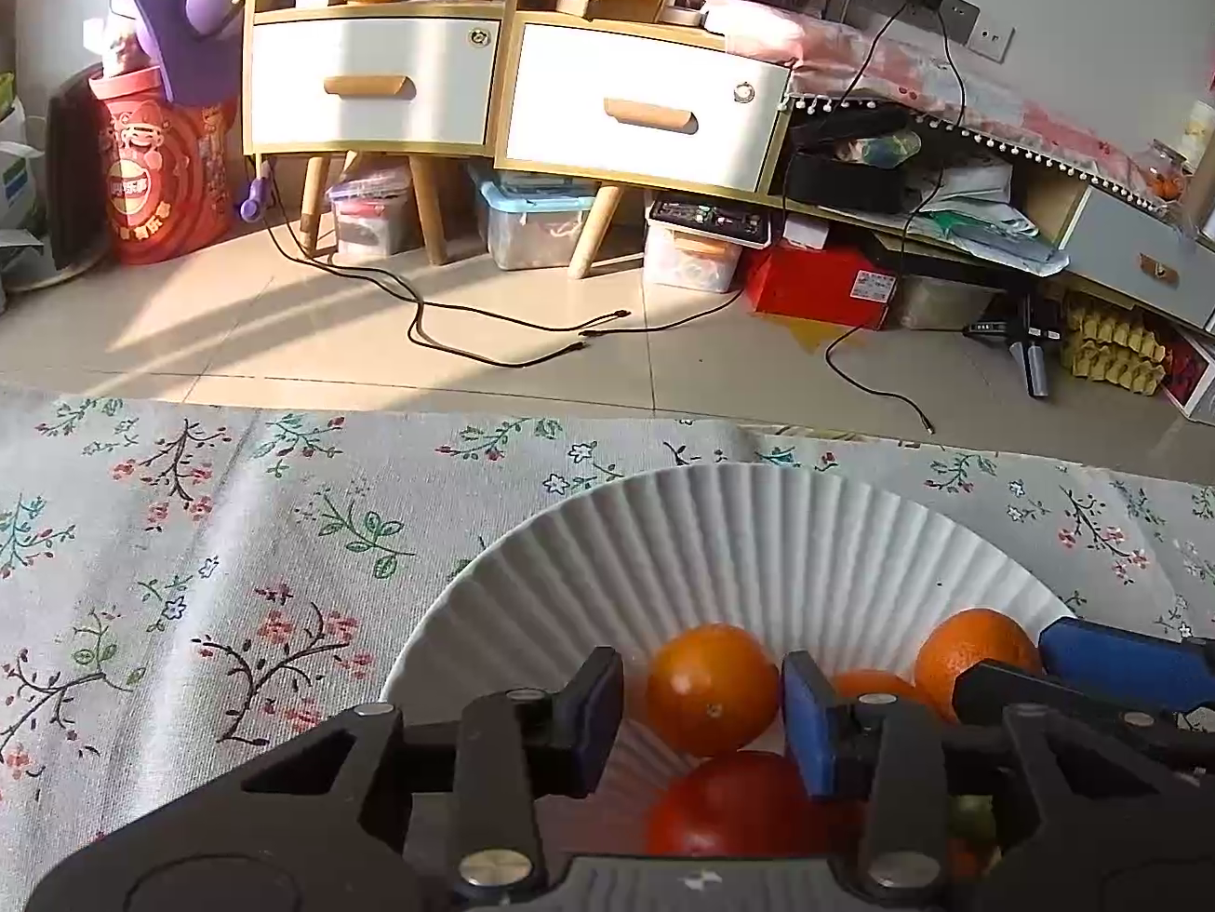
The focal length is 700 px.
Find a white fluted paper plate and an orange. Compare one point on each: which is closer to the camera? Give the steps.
White fluted paper plate: at (751, 523), depth ≈ 19.6 cm
Orange: at (714, 700), depth ≈ 14.3 cm
Depths: 14.3 < 19.6
Closer to the camera: orange
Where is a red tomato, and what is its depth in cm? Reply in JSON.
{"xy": [732, 807], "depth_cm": 13.1}
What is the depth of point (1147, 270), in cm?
102.1
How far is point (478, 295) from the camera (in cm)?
91.6
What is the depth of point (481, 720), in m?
0.092
